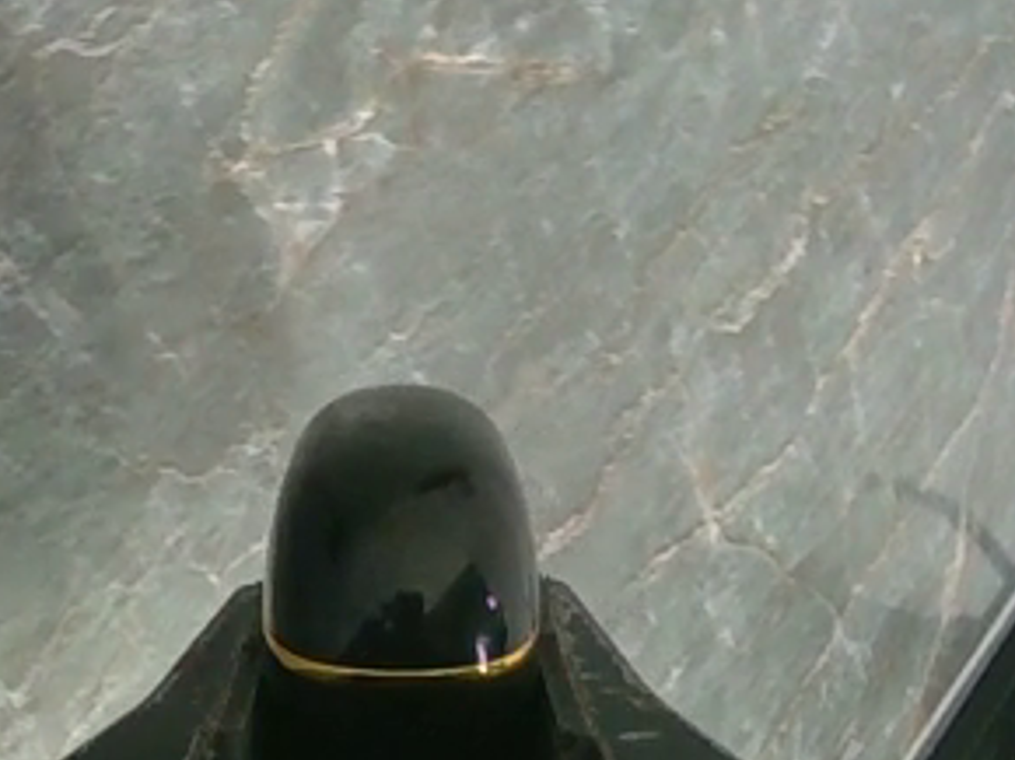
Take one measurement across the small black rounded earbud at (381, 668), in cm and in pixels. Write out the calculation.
Real size ~ 2.1 cm
Edge pixels: (267, 668), (533, 668)
Size in pixels = 533 - 267 = 266 px
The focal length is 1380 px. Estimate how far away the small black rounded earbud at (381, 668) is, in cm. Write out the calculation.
Distance = focal length * real size / size in pixels = 1380 * 2.1 / 266 = 10.9 cm
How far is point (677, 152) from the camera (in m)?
0.246
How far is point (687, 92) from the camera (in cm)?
24.5
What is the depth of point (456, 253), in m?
0.206
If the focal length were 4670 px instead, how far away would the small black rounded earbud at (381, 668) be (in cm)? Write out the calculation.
Distance = focal length * real size / size in pixels = 4670 * 2.1 / 266 = 36.9 cm
